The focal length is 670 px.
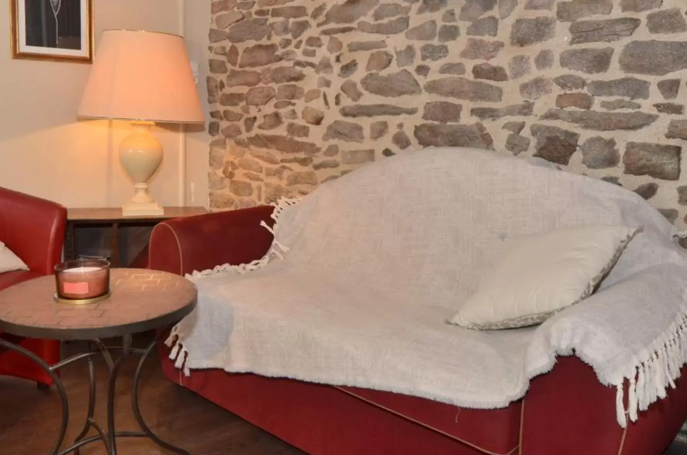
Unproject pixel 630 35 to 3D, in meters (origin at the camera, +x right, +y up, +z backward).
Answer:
(1.00, 0.67, -2.34)

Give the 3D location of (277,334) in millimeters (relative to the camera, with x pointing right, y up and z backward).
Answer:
(-208, -331, -2107)

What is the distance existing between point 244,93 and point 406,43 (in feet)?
3.61

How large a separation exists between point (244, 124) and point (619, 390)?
2.69m

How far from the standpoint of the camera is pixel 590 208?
2.23 m

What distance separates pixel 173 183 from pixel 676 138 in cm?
259

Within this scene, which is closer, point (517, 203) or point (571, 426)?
point (571, 426)

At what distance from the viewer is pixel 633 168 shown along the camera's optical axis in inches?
94.0

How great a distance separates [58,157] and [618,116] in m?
2.61

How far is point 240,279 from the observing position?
2.53m

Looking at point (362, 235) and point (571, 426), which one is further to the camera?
point (362, 235)

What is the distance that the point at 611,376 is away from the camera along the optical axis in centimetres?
145

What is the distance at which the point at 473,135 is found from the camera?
2.78 meters

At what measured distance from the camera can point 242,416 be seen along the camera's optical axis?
2386mm

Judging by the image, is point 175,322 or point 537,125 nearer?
point 175,322

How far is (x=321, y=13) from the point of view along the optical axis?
327 cm

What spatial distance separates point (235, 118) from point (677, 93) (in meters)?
2.29

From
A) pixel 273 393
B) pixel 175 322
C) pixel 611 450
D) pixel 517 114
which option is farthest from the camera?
pixel 517 114

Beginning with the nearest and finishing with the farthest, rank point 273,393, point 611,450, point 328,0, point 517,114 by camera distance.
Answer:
point 611,450 → point 273,393 → point 517,114 → point 328,0

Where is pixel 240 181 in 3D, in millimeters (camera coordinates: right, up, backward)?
(-581, 262, -3768)

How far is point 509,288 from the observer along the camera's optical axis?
1.95 meters

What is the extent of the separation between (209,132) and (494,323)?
2.43 metres

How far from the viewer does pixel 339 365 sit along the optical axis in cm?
194
